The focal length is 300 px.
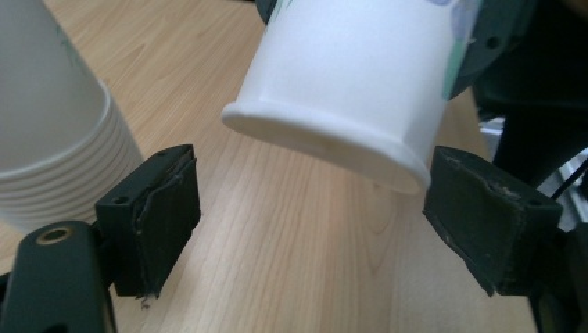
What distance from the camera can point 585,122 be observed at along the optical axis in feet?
0.97

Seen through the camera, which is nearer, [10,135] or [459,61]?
[459,61]

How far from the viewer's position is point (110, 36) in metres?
0.36

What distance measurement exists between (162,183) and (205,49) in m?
0.32

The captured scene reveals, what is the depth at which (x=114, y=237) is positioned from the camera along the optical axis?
0.07m

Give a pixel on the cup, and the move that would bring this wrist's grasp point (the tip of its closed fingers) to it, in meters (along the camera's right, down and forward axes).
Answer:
[347, 83], offset (0.002, -0.020, -0.046)

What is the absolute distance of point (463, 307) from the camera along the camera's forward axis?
0.619ft

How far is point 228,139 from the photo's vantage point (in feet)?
0.88

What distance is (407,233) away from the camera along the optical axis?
21.9 cm

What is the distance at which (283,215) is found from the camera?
0.730 ft

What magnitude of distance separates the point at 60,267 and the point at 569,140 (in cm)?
43.3

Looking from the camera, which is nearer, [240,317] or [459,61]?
[459,61]

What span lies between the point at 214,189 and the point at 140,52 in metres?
0.22

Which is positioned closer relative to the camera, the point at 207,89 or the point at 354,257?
the point at 354,257

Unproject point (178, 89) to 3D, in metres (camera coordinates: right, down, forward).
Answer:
(-0.119, -0.079, 0.308)

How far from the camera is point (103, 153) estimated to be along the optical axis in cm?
13.9

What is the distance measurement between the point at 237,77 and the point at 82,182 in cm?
22.2

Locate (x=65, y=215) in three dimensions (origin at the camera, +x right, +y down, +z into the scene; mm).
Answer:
(-108, 23, 141)
